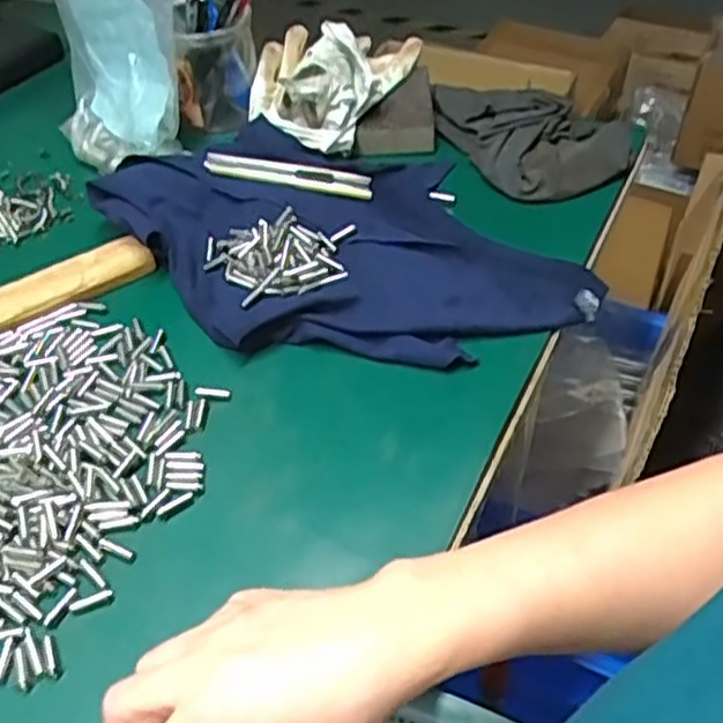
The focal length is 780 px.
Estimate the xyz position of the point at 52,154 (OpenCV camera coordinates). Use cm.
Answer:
(-26.5, -17.7, 66.9)

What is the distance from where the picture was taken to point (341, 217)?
572 mm

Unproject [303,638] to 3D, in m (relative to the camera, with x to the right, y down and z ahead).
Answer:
(-0.023, 0.110, 0.310)

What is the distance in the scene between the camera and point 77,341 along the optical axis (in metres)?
0.514

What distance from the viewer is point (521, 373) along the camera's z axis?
493mm

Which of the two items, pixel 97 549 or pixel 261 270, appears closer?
pixel 97 549

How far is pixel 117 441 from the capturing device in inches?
18.09

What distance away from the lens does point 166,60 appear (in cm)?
61.9

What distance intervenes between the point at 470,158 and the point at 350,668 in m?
0.456

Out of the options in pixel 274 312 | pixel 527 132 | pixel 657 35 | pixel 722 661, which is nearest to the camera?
pixel 722 661

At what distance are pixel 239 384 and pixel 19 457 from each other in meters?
0.133

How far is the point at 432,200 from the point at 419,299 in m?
0.121

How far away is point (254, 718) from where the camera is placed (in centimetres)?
29.2

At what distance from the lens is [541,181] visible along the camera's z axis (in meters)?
0.594

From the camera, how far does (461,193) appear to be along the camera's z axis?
618mm

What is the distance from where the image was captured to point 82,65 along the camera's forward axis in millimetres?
661

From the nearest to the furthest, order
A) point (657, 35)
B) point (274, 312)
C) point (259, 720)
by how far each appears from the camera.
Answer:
point (259, 720)
point (274, 312)
point (657, 35)

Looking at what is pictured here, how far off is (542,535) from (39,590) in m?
0.251

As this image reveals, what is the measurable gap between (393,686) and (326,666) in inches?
1.07

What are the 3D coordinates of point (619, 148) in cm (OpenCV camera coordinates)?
(20.0, -16.5, 60.9)

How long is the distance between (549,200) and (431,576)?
36.4 cm

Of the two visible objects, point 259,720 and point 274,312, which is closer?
point 259,720

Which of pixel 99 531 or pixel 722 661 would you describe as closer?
pixel 722 661
